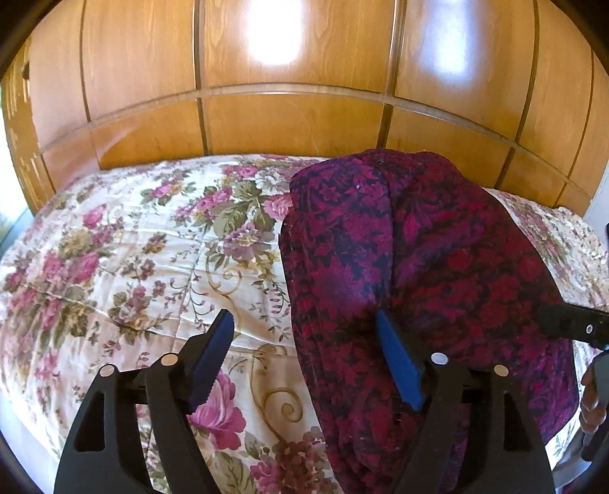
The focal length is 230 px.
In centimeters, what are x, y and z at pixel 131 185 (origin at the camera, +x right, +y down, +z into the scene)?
(-33.5, -13.2, 35.0)

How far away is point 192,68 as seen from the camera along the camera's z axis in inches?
13.38

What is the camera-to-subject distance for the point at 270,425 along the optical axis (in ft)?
0.444

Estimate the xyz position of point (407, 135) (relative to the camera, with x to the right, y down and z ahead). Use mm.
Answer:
(229, -264, 441)

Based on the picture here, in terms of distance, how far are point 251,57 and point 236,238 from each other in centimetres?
37.8

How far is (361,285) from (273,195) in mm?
231

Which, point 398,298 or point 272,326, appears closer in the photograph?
point 398,298

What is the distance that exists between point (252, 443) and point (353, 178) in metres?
0.211

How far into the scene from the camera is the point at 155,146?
468mm

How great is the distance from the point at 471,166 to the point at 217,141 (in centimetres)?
63.7

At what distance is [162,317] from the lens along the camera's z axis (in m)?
0.192

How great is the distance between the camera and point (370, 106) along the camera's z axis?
0.405 metres

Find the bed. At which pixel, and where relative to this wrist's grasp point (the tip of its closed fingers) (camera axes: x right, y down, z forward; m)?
[133, 266], offset (-0.206, -0.020, 0.099)

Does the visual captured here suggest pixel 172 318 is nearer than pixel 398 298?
No

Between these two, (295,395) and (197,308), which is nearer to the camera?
(295,395)

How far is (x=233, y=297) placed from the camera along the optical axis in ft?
0.713

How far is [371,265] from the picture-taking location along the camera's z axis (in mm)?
142

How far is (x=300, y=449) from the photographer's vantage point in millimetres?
124
